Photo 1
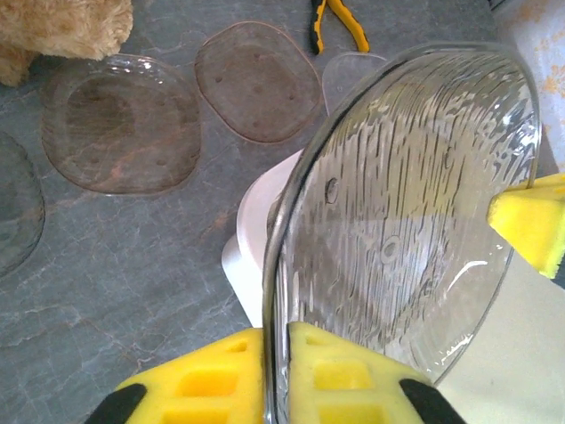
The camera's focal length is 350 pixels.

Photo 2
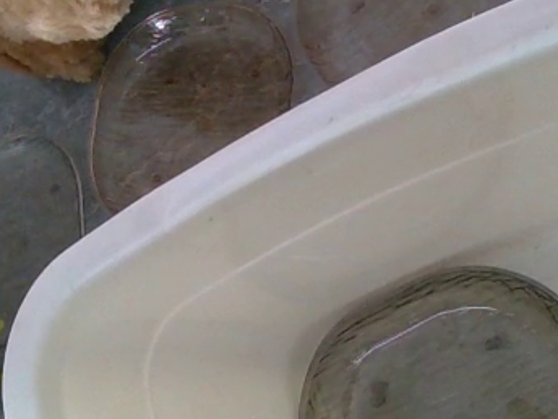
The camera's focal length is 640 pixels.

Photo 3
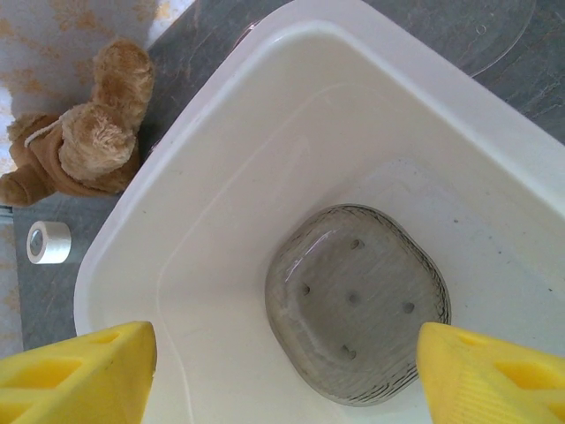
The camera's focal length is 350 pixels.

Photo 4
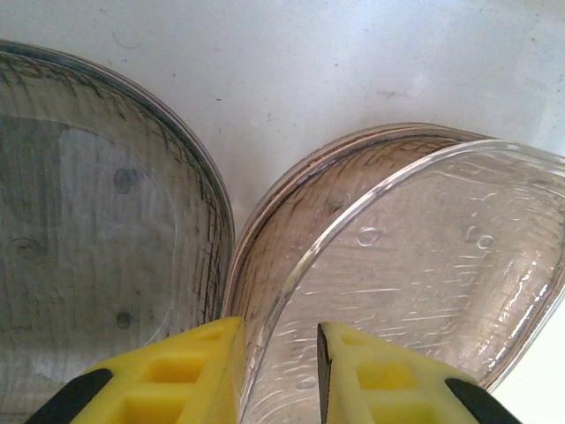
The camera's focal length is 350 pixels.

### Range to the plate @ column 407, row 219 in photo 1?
0.14 meters

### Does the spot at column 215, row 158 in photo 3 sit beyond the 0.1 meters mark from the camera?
yes

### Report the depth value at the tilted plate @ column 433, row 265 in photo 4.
0.15 meters

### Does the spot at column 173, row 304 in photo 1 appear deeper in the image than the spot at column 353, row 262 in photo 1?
yes

